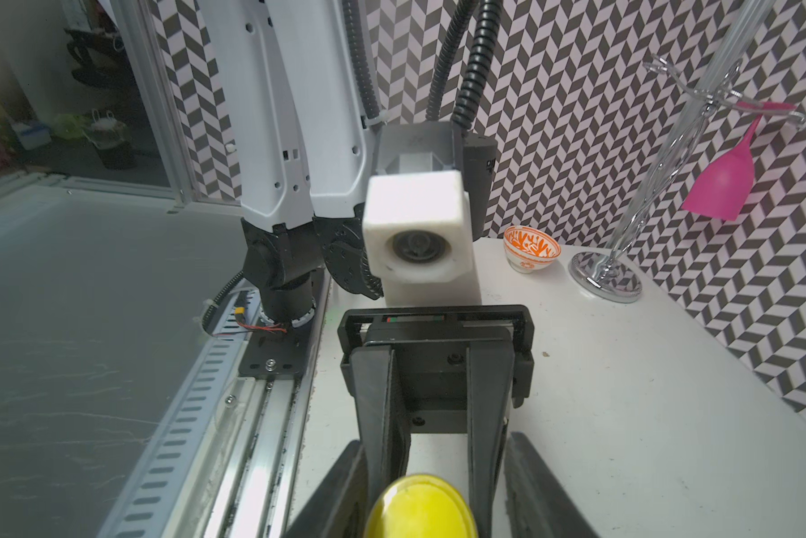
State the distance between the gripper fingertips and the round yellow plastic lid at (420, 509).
15 mm.
